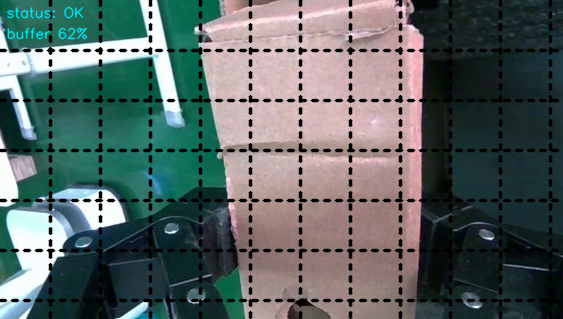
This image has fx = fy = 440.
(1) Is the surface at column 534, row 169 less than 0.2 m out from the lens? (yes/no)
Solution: no
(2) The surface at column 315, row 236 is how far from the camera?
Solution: Roughly 0.135 m from the viewpoint.
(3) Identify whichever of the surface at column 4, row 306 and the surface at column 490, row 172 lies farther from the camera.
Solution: My answer is the surface at column 4, row 306.
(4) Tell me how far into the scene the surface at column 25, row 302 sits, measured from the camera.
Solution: It's about 1.609 m away.
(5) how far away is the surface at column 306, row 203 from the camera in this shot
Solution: Estimated at 0.132 m.
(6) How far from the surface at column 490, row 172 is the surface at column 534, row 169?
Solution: ~0.036 m
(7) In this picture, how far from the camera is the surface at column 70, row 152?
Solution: Estimated at 1.969 m.
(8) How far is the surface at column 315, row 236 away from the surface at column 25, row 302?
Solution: Close to 1.821 m.
